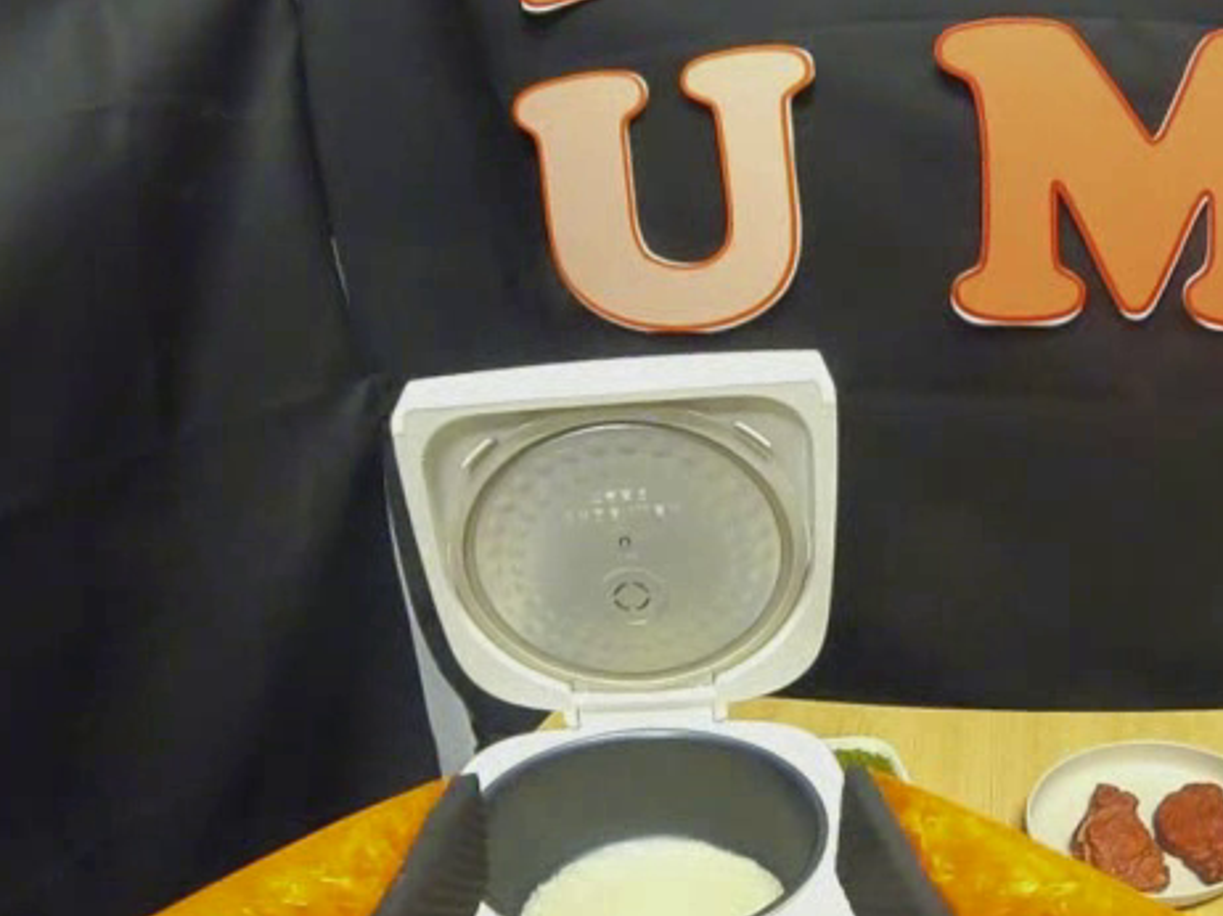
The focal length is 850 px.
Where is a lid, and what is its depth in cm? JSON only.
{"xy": [615, 485], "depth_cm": 45.7}
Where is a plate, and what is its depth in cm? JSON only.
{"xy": [1144, 763], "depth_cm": 55.3}
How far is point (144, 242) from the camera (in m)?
0.747
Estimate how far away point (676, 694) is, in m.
0.519
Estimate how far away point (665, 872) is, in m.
0.497
